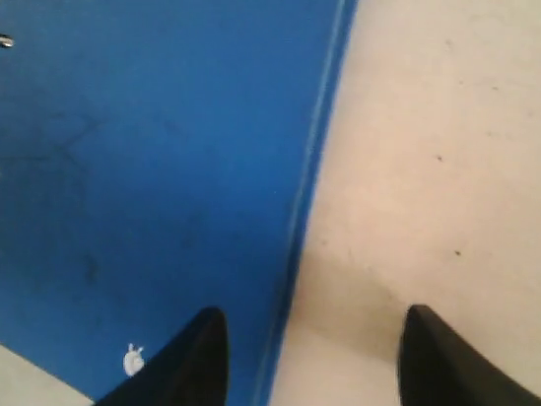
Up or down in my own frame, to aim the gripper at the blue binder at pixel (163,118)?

up

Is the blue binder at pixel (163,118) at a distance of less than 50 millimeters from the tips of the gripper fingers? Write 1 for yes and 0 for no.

0

